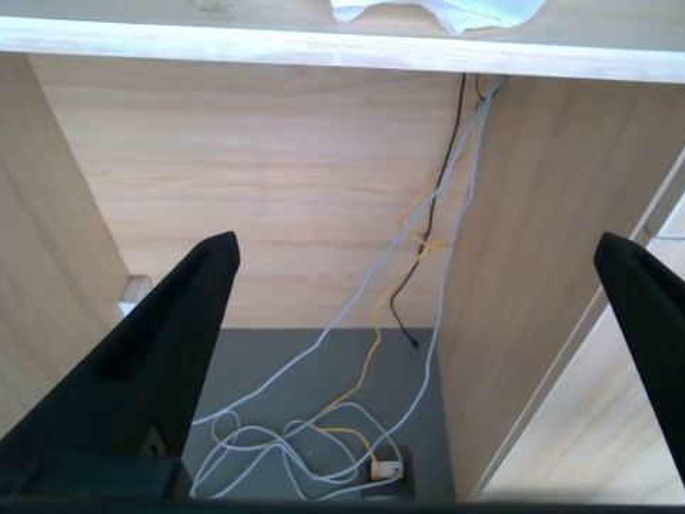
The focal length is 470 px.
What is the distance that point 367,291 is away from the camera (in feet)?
3.920

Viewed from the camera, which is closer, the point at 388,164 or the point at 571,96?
the point at 571,96

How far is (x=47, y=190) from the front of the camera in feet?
2.846

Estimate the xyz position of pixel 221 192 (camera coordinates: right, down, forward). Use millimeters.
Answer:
(-237, -129, 995)

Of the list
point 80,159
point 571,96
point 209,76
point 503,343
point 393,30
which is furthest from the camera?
point 80,159

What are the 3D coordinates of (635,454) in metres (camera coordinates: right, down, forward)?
(0.447, 0.301, 0.694)

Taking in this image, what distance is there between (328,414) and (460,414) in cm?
32.5

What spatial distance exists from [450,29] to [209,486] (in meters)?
1.091

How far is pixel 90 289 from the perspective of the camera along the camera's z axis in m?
0.992

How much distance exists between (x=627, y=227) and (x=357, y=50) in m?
0.302

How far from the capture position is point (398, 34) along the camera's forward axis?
0.780 feet

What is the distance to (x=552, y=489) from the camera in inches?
31.81

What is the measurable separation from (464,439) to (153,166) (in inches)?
32.11

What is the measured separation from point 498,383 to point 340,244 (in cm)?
47.4

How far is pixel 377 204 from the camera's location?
0.999 m

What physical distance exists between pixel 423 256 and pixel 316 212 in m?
0.266

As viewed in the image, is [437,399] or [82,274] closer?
[82,274]

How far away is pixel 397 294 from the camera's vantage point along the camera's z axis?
3.916ft

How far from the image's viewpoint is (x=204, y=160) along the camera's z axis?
37.09 inches

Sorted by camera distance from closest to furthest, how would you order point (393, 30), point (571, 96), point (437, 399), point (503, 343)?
1. point (393, 30)
2. point (571, 96)
3. point (503, 343)
4. point (437, 399)

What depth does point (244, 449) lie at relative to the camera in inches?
43.93

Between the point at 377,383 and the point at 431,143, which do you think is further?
the point at 377,383

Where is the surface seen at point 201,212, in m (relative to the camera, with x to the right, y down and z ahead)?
(-0.287, -0.092, 1.036)
